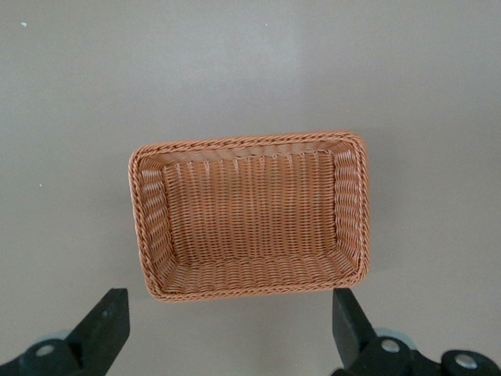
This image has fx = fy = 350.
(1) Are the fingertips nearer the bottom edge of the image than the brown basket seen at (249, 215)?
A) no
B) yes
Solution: B) yes
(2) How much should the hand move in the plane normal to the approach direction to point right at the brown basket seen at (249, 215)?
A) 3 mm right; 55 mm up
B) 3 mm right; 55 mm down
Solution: B) 3 mm right; 55 mm down
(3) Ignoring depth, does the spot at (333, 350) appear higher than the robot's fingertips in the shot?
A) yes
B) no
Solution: B) no
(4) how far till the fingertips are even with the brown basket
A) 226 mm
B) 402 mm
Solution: B) 402 mm
